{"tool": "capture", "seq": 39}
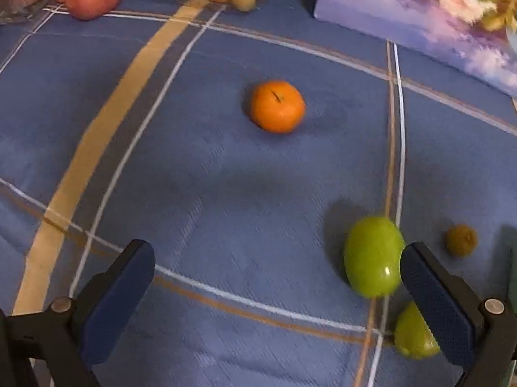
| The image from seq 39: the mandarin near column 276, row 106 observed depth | 20.4 centimeters |
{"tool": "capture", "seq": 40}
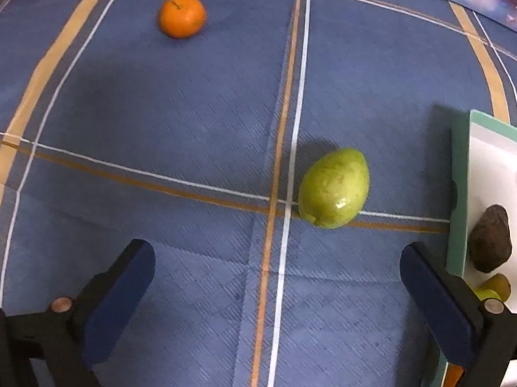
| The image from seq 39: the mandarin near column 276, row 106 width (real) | 4.1 centimeters |
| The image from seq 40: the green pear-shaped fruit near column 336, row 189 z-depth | 15.4 centimeters |
